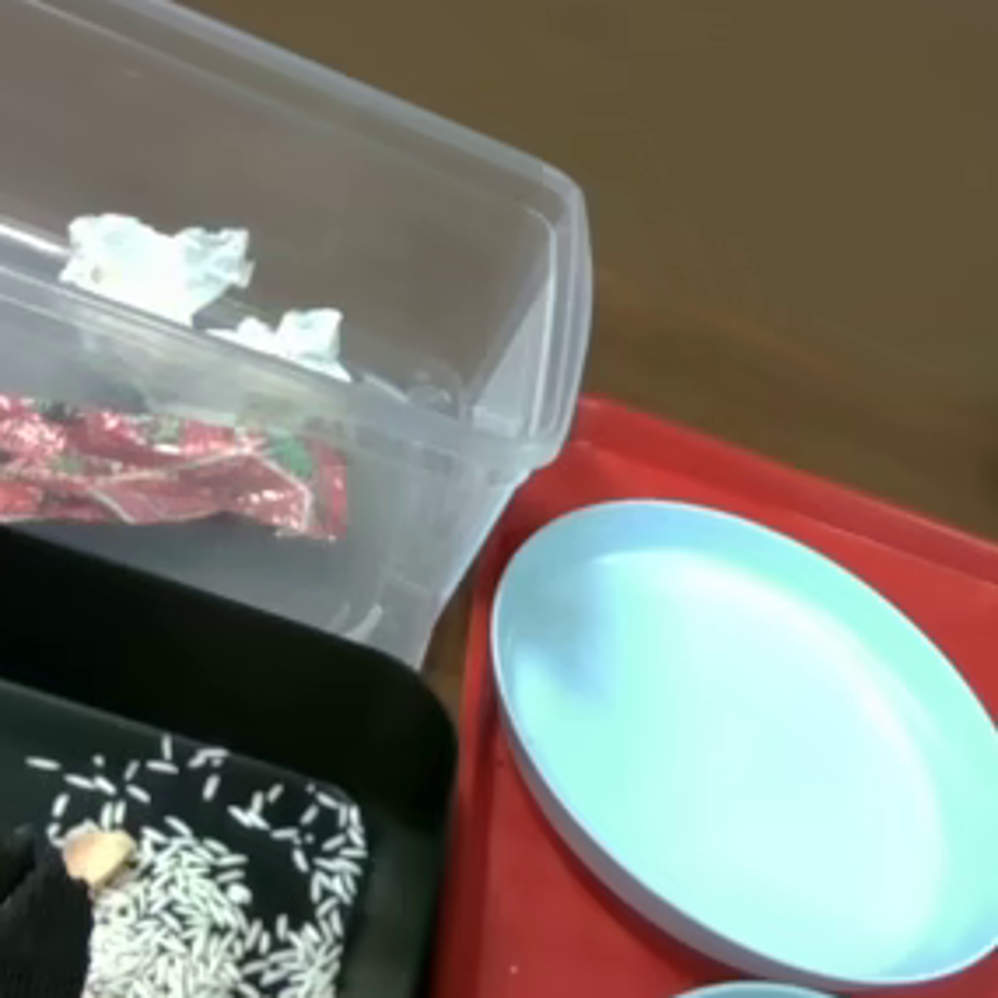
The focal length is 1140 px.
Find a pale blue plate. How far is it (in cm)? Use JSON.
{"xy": [761, 758], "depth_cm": 36.1}
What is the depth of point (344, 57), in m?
0.542
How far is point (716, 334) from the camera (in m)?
0.613
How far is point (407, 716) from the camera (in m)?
0.276
